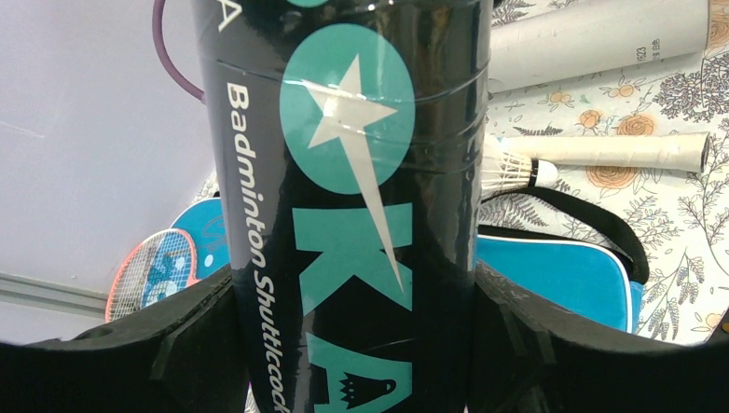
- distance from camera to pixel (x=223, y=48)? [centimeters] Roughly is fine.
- About 7 centimetres.
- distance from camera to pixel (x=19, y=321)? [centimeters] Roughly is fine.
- About 59 centimetres.
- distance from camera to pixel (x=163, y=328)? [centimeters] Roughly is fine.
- About 8 centimetres.
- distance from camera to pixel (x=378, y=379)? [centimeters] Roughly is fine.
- About 9 centimetres.
